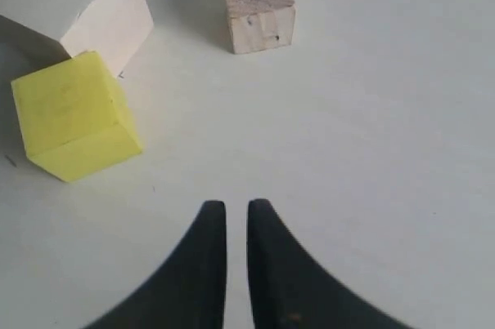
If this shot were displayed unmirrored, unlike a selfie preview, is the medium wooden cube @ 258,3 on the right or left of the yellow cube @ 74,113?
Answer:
right
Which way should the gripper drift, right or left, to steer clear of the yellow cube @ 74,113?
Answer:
right
